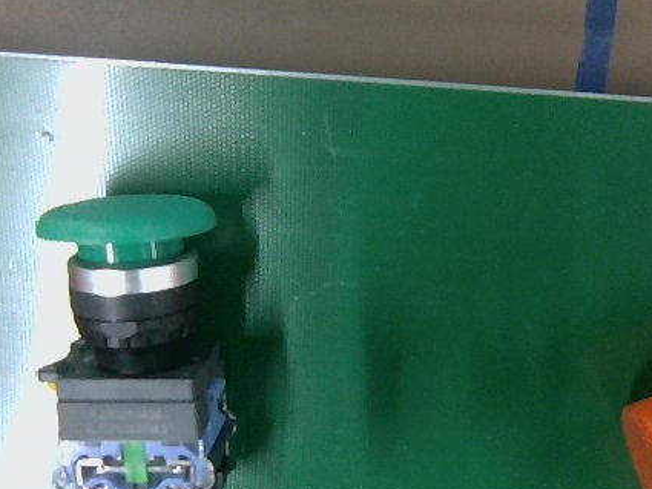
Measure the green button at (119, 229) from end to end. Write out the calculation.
Actual size ≈ 3.7 cm
Edge pixels: (37, 229), (210, 229)
Size in the image = 210 - 37 = 173 px
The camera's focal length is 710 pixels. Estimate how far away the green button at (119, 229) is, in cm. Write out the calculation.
Depth = focal length × actual size / size in the image = 710 × 3.7 / 173 = 15.2 cm
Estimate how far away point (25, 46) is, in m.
0.24
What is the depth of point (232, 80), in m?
0.17
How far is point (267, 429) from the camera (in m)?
0.19
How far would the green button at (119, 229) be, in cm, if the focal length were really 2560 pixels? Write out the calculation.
Depth = focal length × actual size / size in the image = 2560 × 3.7 / 173 = 54.8 cm
